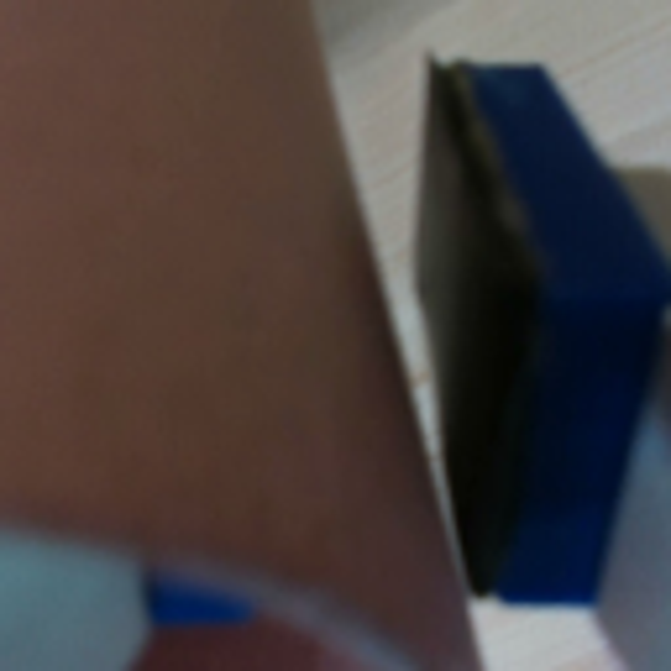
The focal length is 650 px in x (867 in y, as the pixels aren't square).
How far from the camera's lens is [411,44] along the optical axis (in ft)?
0.395

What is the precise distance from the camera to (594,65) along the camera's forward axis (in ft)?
0.426

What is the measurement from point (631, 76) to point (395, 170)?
50mm

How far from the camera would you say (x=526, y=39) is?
124mm

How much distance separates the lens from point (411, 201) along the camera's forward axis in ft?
0.452

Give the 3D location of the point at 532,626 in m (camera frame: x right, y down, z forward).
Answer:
(0.071, 0.080, 0.238)

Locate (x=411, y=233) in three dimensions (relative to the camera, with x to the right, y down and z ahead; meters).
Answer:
(0.017, -0.017, 0.141)

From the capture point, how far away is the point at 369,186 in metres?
0.134

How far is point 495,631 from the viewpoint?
0.772 feet

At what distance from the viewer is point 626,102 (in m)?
0.135

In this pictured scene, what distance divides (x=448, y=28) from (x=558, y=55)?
24 millimetres

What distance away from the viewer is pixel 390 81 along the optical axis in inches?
4.85

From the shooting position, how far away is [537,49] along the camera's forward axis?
0.126 m

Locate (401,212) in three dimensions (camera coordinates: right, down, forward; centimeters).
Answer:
(1.4, -2.0, 13.8)
